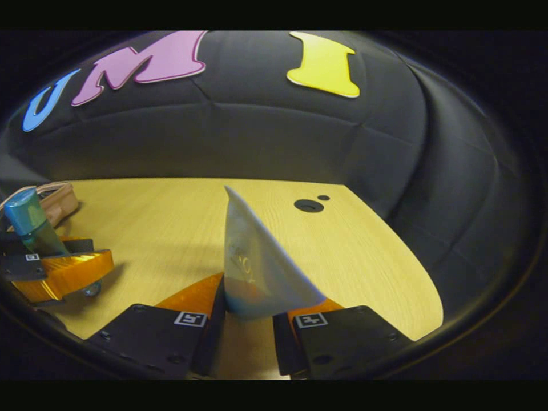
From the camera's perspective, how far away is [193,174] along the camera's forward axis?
0.40 m

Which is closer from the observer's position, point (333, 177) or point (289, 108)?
point (289, 108)

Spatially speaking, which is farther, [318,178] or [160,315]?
[318,178]

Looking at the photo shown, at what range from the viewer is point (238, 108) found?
0.29 m

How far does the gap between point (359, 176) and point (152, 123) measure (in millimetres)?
556

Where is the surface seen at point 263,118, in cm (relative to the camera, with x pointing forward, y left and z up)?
(31.4, 1.4, 20.7)

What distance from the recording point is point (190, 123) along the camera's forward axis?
29.3cm

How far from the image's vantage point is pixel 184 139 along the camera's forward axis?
320 millimetres

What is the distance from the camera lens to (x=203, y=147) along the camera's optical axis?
1.135ft

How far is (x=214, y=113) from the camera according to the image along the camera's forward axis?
0.945 ft

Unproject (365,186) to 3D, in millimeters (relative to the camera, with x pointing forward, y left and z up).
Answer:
(480, -291, 71)

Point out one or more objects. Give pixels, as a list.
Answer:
- white-to-blue tube (256, 265)
- desk (156, 228)

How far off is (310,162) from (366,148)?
174 millimetres

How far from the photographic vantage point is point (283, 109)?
0.30 metres

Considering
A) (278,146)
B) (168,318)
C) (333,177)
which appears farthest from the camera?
(333,177)

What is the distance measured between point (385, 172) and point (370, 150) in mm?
114

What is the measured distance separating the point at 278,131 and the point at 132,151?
36.8 cm

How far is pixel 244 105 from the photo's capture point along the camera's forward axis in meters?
0.28
